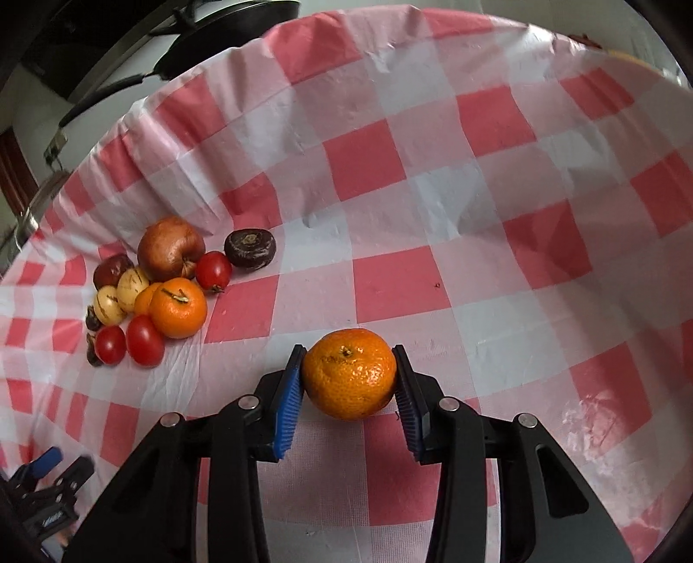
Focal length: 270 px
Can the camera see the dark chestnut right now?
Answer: Yes
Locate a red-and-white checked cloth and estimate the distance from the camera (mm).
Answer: (390,182), 190mm
